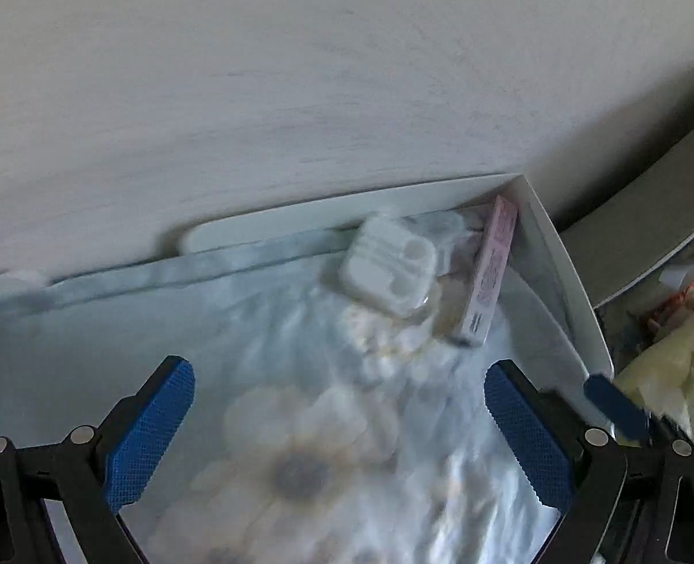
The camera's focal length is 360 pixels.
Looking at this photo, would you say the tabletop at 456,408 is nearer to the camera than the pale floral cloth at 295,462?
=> no
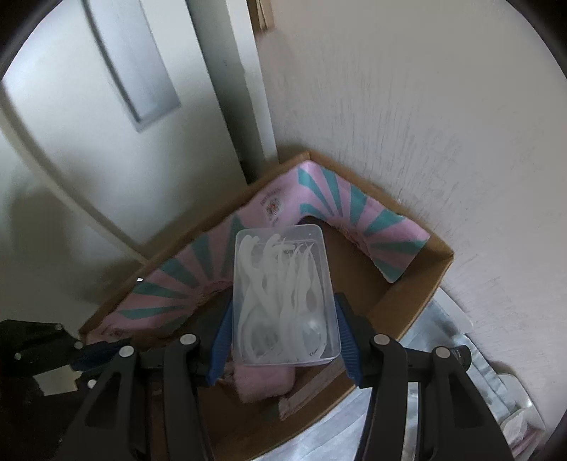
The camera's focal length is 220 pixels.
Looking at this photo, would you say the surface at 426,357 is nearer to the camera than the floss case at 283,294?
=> yes
